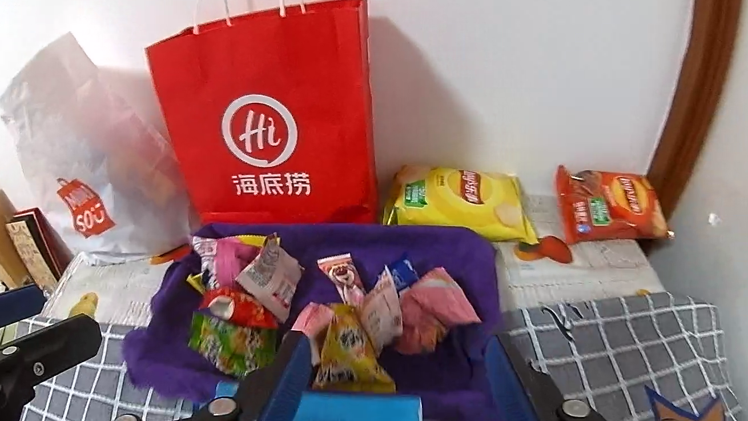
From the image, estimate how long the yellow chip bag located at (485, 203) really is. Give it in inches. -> 6.6 in
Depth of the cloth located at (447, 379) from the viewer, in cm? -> 28.5 cm
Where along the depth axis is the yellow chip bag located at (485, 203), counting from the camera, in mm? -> 426 mm
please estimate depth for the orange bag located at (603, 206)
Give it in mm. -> 427 mm
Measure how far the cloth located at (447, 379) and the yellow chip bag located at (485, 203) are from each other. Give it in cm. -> 22.8 cm
